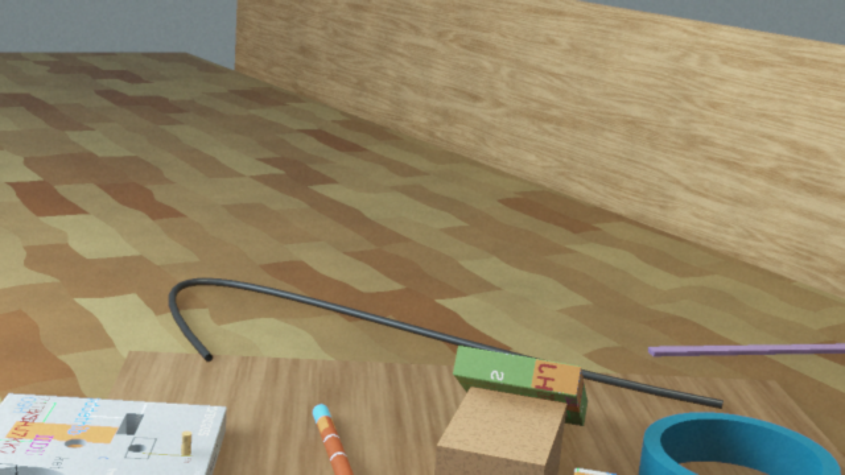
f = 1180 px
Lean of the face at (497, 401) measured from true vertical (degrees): 90 deg
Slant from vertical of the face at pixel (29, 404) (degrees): 90 deg
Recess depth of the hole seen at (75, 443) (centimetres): 0.3 cm
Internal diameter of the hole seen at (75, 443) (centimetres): 1.0 cm
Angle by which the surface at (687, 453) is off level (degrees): 90 deg
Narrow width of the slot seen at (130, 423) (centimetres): 0.9 cm
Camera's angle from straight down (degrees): 74 deg
